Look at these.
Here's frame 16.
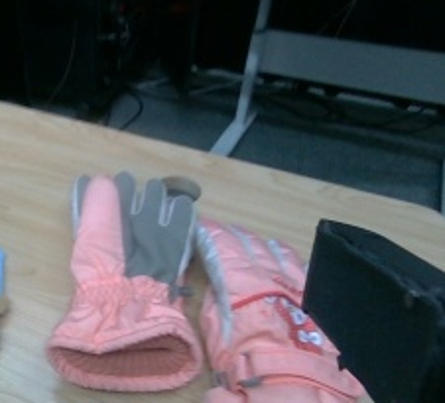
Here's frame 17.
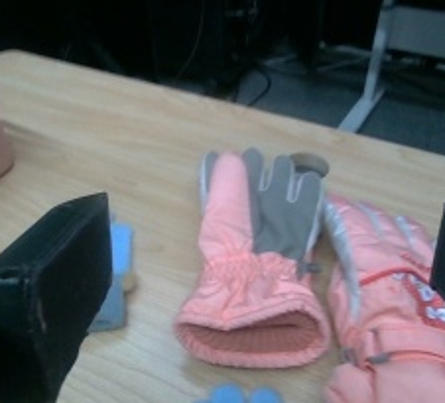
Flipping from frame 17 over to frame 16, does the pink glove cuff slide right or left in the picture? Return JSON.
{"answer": "left"}
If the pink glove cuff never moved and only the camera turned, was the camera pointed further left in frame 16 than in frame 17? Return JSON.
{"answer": "no"}
